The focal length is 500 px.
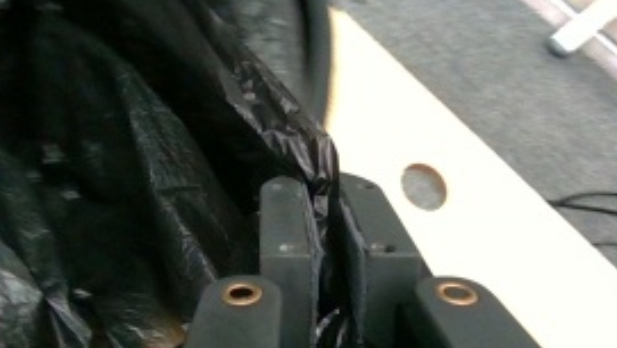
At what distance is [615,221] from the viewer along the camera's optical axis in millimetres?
1325

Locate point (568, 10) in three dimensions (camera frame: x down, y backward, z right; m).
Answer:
(-0.521, -1.645, 0.822)

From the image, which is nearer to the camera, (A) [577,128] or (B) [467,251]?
(B) [467,251]

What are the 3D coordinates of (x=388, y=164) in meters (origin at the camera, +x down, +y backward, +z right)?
(-0.008, -0.474, 0.074)

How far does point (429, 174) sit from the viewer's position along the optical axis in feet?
1.583

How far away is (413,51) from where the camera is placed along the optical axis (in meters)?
1.414

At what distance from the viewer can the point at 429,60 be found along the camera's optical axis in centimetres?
141.4

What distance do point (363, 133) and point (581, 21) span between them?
1416 millimetres

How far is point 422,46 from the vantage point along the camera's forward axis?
1.430 metres

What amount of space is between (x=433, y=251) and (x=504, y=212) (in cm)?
8.8

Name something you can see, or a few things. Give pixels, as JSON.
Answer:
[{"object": "bag", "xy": [19, 142]}]

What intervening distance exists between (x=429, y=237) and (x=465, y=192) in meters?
0.065

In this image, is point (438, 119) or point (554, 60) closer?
point (438, 119)

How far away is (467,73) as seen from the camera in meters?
1.425

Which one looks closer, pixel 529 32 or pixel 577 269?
pixel 577 269

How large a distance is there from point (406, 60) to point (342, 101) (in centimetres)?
96.1

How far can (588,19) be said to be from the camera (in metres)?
1.595

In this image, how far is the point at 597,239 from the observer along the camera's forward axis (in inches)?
50.66
